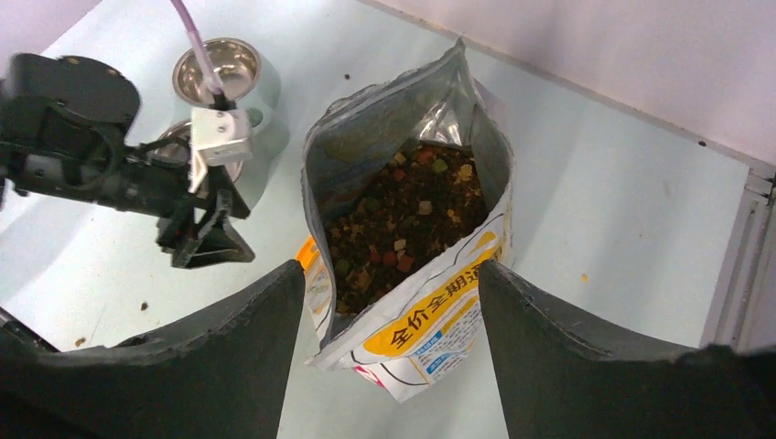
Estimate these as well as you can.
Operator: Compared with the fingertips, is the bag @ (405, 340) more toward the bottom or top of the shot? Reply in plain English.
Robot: The bag @ (405, 340) is nearer the bottom of the shot than the fingertips.
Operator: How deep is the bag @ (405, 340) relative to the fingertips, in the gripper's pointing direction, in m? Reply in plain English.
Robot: 0.028 m ahead.
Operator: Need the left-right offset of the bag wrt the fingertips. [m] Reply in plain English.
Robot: Looks like 0.011 m to the right.
